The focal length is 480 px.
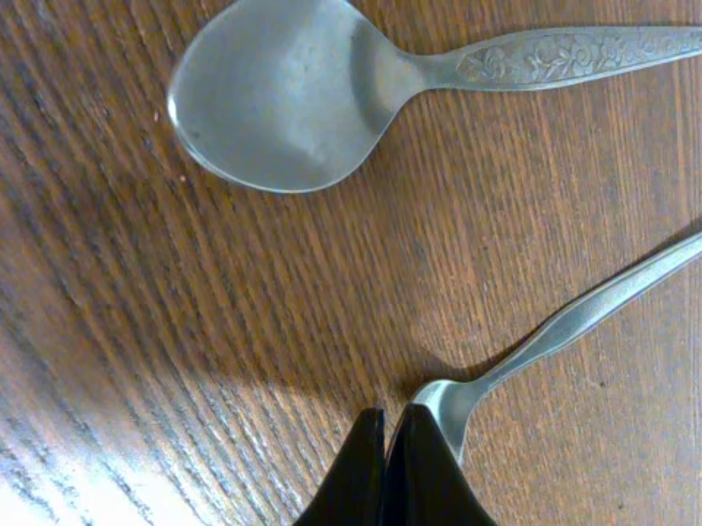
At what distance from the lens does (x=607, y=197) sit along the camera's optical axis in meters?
0.114

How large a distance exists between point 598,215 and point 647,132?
0.081ft

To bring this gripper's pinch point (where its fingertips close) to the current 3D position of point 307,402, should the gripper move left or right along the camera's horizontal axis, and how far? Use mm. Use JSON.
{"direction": "left", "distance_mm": 17}

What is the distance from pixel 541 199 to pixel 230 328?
73 mm

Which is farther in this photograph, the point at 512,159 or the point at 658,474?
the point at 658,474

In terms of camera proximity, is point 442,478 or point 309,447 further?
point 309,447

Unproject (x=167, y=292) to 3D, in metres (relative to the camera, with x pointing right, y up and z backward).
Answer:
(-0.030, -0.005, -0.080)

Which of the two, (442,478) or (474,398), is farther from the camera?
(474,398)

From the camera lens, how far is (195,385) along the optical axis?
8.6cm

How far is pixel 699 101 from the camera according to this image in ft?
0.388

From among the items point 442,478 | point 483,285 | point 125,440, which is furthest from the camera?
point 483,285

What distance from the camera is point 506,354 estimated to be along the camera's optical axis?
114mm

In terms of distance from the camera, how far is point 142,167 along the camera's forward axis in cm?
7.4

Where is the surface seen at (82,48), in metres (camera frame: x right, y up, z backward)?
(-0.036, 0.029, -0.068)

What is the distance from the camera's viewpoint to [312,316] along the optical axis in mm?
92

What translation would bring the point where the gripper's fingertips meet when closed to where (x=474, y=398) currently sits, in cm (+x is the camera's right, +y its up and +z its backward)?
(2.2, 0.1, -1.9)

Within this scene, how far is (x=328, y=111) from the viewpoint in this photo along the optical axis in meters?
0.072

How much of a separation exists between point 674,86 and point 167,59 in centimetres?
11.8

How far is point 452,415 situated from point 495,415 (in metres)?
0.014

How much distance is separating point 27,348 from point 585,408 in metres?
0.135

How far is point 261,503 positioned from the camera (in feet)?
0.322

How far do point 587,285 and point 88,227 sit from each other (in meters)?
0.111

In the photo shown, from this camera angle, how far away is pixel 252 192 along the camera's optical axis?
0.266 ft

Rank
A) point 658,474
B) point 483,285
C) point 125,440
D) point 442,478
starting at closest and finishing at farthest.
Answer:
point 442,478
point 125,440
point 483,285
point 658,474

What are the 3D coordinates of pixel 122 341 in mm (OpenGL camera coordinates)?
(-36, -13, -80)

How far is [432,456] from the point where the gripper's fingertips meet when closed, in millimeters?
25

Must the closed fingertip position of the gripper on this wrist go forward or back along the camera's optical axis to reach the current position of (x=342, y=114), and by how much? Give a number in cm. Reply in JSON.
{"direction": "back", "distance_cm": 2.0}
